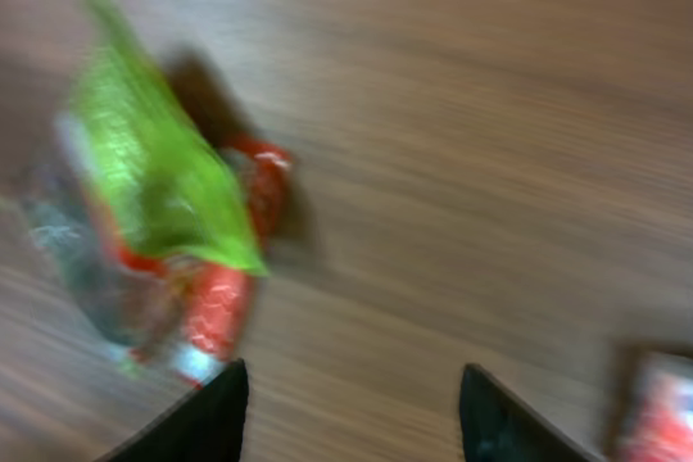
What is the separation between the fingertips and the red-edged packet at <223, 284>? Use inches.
6.2

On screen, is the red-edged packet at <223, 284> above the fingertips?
yes

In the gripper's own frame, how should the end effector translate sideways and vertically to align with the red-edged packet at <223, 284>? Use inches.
left 2.9 and down 2.2

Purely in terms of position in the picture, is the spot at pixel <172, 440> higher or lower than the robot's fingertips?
lower

